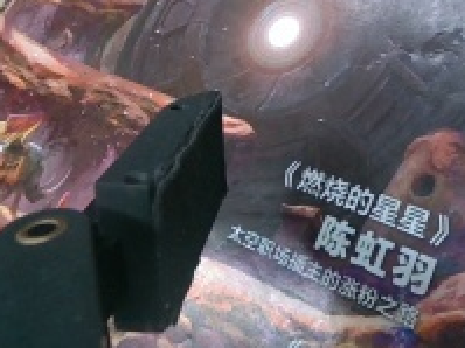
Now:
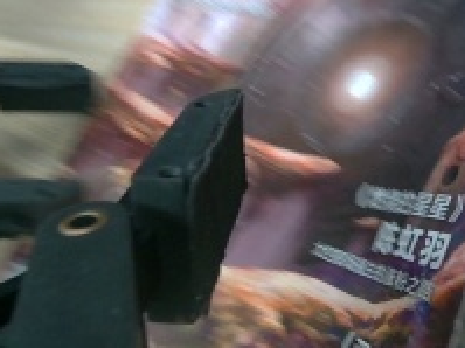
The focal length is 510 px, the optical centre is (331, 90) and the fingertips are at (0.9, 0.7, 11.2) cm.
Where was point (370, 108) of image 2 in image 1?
[293, 62]
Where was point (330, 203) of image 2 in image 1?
[243, 176]
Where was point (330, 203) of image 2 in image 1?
[243, 176]
